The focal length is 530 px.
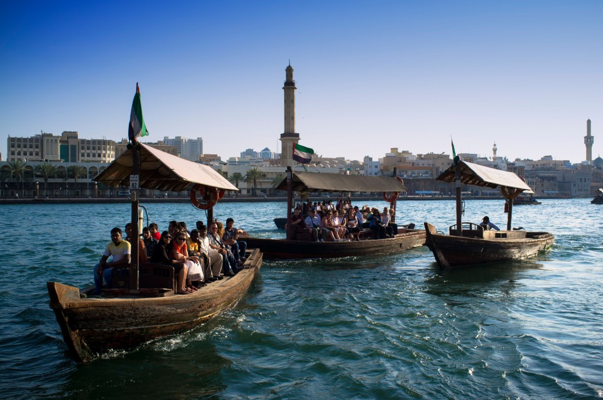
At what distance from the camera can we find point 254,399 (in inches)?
293

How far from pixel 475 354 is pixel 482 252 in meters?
8.98

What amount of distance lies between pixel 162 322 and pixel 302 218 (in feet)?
36.0

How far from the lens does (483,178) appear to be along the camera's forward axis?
704 inches

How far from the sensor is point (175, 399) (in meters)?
7.33

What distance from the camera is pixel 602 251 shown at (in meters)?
24.9

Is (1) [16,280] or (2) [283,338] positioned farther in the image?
(1) [16,280]

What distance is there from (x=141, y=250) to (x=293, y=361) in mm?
3590

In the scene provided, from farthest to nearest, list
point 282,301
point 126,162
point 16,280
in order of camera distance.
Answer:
point 16,280 → point 282,301 → point 126,162

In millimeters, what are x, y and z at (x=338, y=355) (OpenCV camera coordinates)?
(641, 2707, 9188)

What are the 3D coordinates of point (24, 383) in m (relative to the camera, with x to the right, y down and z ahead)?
(-4.11, 2.73, 7.82)

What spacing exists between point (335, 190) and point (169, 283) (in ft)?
39.6

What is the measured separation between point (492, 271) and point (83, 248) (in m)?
18.2

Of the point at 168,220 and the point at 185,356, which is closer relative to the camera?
the point at 185,356

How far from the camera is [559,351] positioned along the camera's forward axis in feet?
31.0

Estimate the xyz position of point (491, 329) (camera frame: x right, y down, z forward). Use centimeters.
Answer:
(387, 263, 1072)

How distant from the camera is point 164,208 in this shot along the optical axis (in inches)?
2963

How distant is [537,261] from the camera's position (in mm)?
20438

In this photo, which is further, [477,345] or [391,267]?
[391,267]

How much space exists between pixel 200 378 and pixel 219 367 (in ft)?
1.73

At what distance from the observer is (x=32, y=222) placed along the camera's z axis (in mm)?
43875

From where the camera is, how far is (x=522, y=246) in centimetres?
1962

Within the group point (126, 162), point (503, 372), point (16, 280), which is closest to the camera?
point (503, 372)
